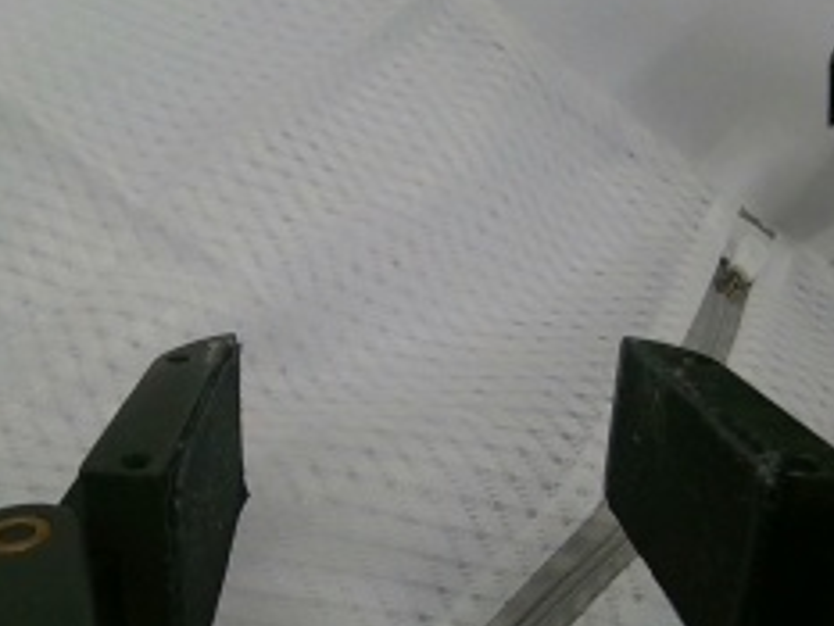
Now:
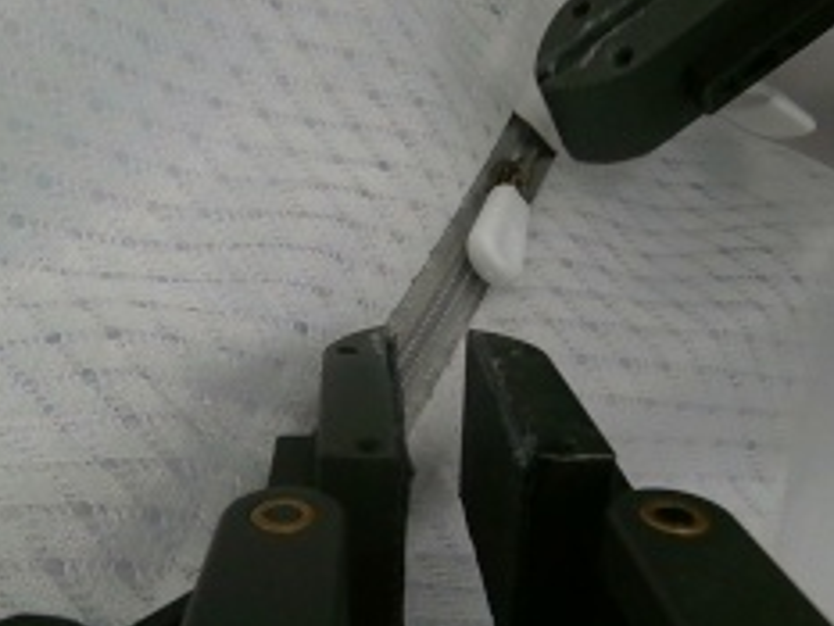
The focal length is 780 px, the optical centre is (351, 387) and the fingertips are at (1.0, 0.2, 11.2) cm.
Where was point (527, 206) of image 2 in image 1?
[738, 311]
